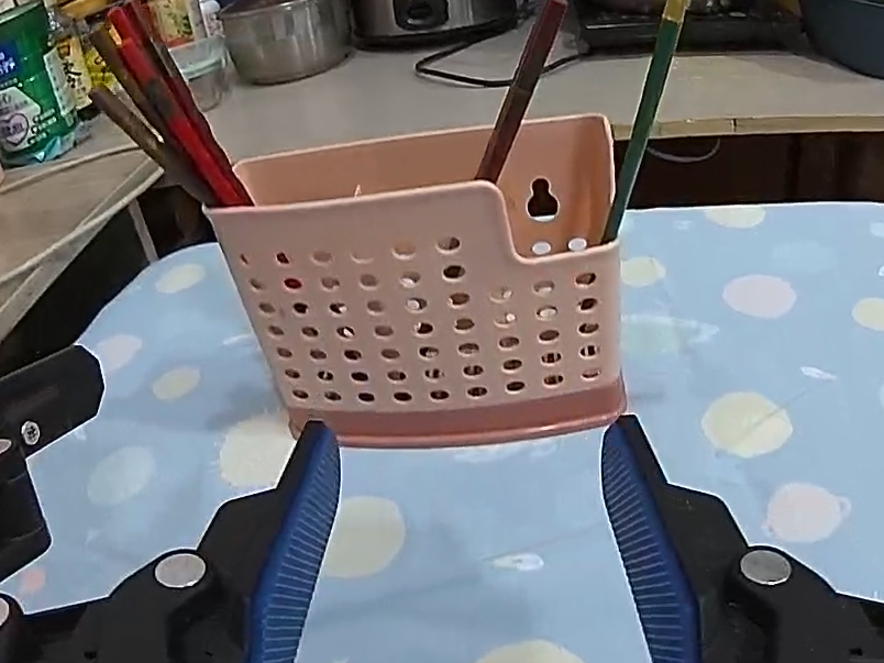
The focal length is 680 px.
Q: Looking at the pink perforated utensil holder seen at (420,302), how wide is it? Report lengths in inches.
A: About 7.0 inches
Q: Camera-to-pink perforated utensil holder seen at (420,302) range? Report lengths in inches.
A: About 12.2 inches
